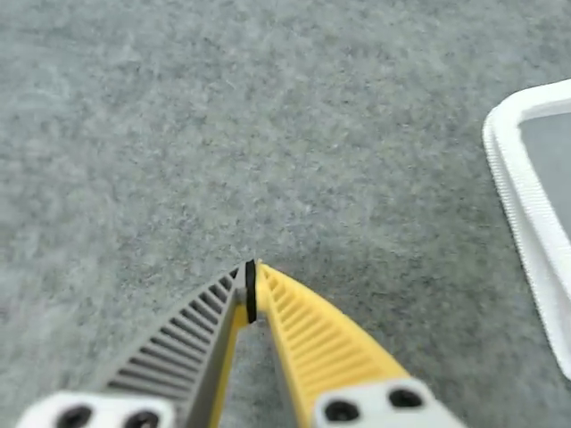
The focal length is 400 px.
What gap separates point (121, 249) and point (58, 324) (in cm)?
3.4

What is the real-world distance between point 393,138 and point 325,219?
5.1 cm

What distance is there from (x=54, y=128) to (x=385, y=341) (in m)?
0.158

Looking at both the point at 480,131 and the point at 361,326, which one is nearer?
the point at 361,326

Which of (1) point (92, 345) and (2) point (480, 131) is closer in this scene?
(1) point (92, 345)

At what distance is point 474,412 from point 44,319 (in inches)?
6.43

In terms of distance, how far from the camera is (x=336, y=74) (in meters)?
0.190

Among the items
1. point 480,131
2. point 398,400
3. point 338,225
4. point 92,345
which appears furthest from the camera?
point 480,131

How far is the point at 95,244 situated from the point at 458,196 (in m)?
0.152

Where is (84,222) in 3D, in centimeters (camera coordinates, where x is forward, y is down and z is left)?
(15.8, 0.5, 7.5)

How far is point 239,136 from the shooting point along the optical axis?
6.90 inches

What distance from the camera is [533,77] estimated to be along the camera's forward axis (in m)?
0.203

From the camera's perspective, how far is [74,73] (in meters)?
0.175

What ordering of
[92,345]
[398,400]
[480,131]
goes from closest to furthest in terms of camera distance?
[398,400]
[92,345]
[480,131]

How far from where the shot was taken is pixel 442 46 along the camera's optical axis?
0.660ft

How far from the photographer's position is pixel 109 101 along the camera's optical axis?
17.3 centimetres

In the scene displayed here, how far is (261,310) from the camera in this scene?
11.3cm

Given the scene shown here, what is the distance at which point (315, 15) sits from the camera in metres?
0.197

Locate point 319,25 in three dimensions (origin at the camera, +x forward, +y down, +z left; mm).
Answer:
(196, -89, -20)

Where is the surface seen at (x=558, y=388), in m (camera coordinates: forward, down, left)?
(0.161, 0.071, -0.112)

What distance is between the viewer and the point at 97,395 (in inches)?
2.87

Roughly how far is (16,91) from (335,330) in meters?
0.163
